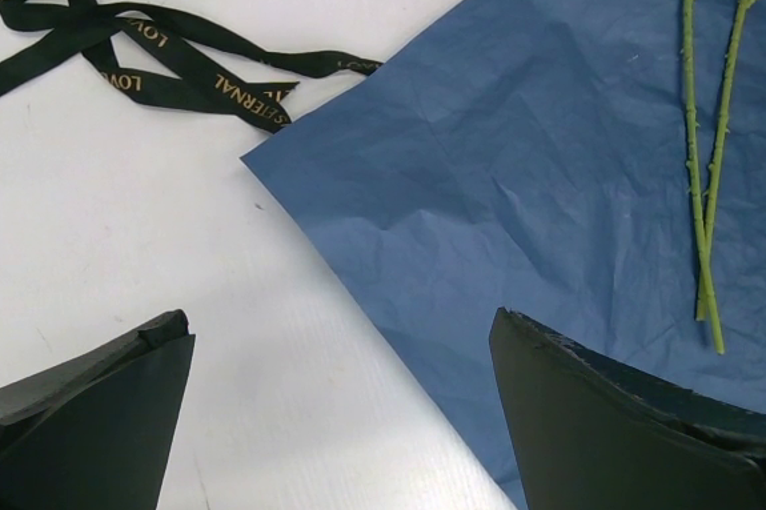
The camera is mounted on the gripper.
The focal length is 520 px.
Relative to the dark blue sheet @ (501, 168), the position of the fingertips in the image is lower.
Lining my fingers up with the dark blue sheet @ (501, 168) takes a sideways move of 103 mm right.
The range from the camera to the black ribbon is 394 mm.
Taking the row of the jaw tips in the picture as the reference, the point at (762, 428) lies below it.
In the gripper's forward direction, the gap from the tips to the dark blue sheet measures 186 mm.
